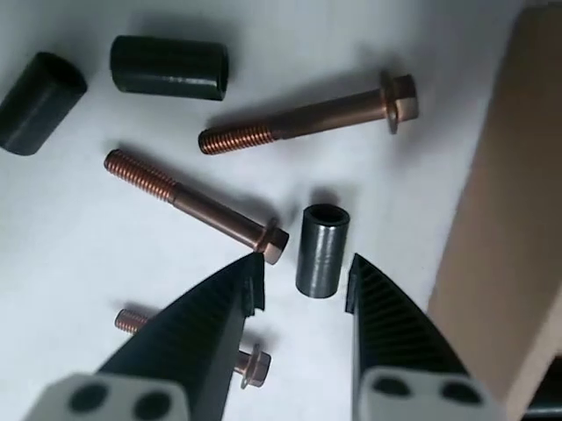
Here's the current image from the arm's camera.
Prompt: How much more distant than the point at (158,84) is the sleeve located at (322,250)? Round it.
Response: 2 cm.

Prompt: How much more distant than the point at (312,129) is the point at (428,310)? Round it.
Response: 4 cm.

Prompt: How much more distant than the point at (503,55) is the point at (77,262)? Round it.
Response: 5 cm.

Prompt: How much more distant than the point at (532,80) is the point at (94,282)? Round it.
Response: 6 cm.

Prompt: The point at (428,310) to the sleeve located at (322,250), how far? Round it.
Response: 6 cm.

Prompt: Length of the straight line joining the point at (94,282) and the point at (158,84)? Round it.
Response: 10 cm.

